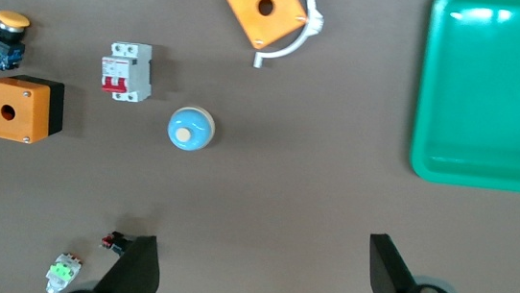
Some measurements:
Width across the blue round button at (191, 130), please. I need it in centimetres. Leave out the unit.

6.4

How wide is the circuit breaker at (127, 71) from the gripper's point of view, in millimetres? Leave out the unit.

64

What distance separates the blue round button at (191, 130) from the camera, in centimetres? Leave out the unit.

51.1

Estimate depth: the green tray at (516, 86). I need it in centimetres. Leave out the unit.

48.7

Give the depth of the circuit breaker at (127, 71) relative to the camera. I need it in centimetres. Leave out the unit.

47.5

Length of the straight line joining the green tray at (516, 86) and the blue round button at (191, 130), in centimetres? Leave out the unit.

44.0

